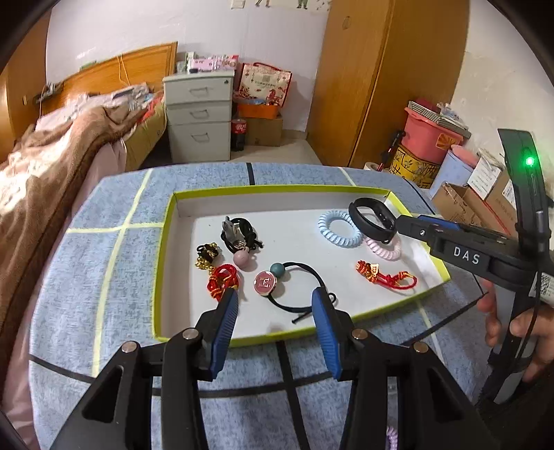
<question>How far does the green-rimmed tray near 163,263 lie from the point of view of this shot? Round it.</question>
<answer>Estimated at 15cm.</answer>
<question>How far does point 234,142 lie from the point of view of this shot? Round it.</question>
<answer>Estimated at 133cm.</answer>
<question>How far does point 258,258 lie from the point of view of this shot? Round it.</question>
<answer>Estimated at 20cm.</answer>
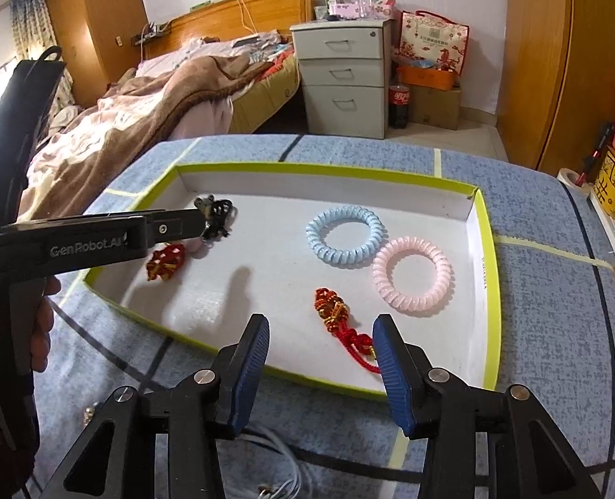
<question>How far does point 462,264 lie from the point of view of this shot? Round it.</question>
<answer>Estimated at 17cm.</answer>
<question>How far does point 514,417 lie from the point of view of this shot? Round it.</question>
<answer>Estimated at 5cm.</answer>
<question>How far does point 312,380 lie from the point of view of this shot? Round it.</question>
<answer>Estimated at 11cm.</answer>
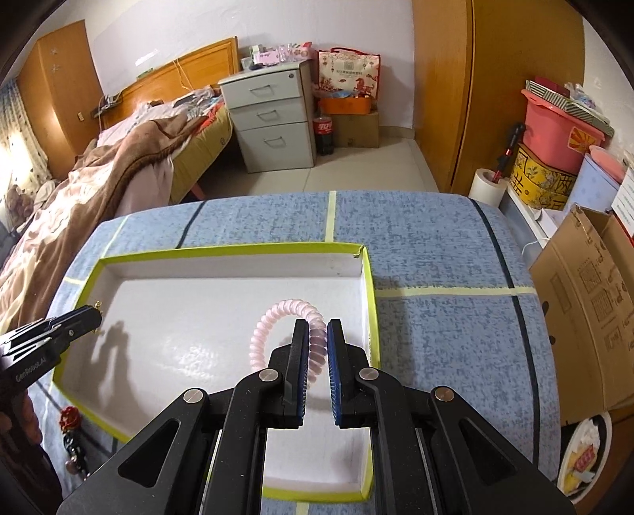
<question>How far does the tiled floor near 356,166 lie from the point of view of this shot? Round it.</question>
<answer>Estimated at 120cm.</answer>
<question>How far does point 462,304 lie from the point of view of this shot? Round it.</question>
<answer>Estimated at 15cm.</answer>
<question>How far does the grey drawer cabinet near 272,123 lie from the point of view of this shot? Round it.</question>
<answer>Estimated at 103cm.</answer>
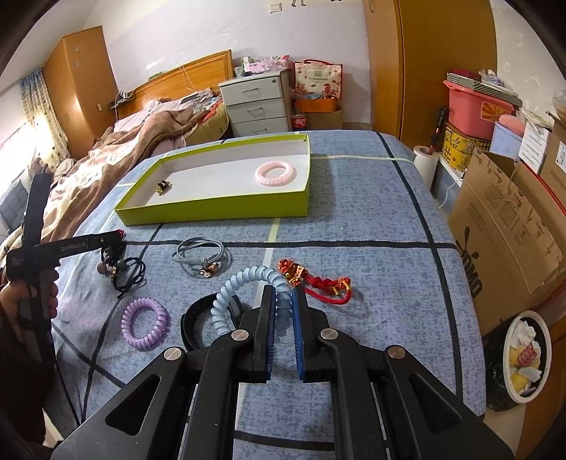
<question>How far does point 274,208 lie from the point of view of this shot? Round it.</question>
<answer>Estimated at 22cm.</answer>
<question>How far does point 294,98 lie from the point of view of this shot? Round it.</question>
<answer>Estimated at 132cm.</answer>
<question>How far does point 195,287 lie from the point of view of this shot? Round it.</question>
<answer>Estimated at 18cm.</answer>
